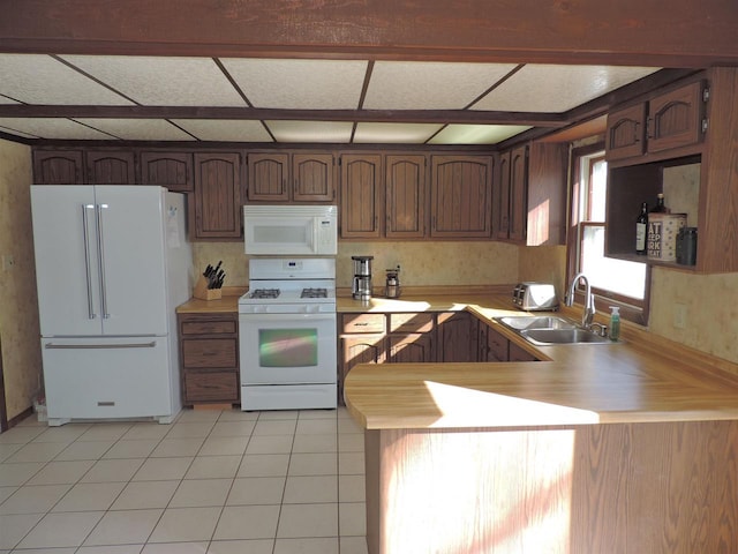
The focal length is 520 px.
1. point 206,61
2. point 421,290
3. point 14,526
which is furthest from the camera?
point 421,290

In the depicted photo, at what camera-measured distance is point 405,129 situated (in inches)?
142

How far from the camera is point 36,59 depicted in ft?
6.70

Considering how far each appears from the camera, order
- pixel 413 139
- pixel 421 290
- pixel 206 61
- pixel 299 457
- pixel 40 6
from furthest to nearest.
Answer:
1. pixel 421 290
2. pixel 413 139
3. pixel 299 457
4. pixel 206 61
5. pixel 40 6

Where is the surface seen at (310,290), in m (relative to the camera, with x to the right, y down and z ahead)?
(-0.49, 0.11, 4.41)

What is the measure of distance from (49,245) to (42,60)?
1996 mm

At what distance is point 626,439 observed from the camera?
1913mm

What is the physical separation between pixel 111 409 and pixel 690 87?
3.99 m

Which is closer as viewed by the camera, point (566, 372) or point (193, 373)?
point (566, 372)

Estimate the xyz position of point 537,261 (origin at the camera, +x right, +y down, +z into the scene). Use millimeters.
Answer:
(1406, -130, 4344)

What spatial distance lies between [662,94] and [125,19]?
1.99 meters

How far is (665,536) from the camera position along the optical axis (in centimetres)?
194

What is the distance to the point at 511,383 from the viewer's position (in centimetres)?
212

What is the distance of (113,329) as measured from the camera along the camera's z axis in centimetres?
379

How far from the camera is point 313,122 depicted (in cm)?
336

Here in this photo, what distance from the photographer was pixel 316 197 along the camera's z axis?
4.30m

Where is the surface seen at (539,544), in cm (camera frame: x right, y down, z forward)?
(63, 99, 193)

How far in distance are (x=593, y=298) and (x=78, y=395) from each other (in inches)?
143

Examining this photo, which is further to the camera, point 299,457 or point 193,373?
point 193,373

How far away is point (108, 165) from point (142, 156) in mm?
272

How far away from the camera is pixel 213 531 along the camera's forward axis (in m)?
2.55

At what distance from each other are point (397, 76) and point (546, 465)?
1.68 meters
